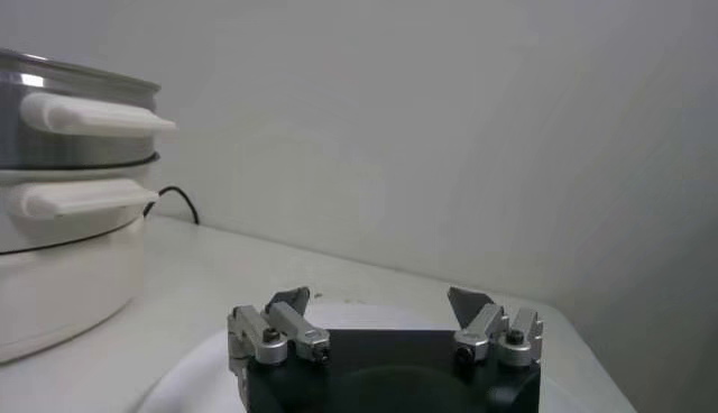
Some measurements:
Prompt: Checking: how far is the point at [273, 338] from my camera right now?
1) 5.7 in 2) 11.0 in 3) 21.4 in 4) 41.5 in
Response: 1) 5.7 in

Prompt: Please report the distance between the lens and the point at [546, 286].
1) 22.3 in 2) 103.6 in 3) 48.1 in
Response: 1) 22.3 in

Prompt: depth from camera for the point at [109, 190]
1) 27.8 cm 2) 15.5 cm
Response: 1) 27.8 cm

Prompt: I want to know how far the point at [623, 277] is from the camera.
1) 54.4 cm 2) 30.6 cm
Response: 1) 54.4 cm

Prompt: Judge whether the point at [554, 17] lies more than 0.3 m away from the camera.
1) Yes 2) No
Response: 1) Yes

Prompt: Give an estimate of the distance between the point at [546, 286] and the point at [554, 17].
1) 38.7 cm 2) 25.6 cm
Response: 1) 38.7 cm

